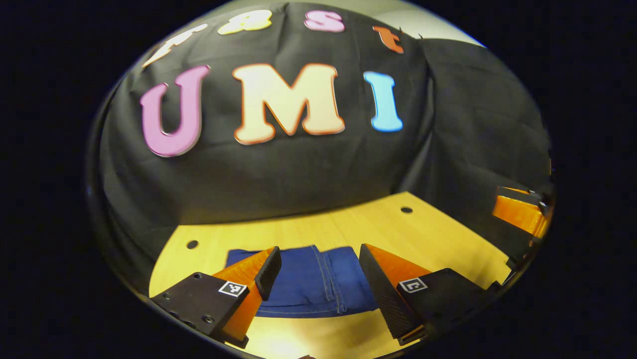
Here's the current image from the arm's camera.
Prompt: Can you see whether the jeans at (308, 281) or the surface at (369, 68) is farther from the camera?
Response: the surface at (369, 68)

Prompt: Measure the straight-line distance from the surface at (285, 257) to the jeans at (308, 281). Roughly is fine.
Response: 9 centimetres

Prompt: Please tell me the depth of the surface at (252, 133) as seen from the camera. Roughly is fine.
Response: 30 centimetres

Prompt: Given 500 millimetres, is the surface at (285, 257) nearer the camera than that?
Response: yep

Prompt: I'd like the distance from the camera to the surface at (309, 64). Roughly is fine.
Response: 25 centimetres

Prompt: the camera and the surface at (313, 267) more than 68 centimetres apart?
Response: nope

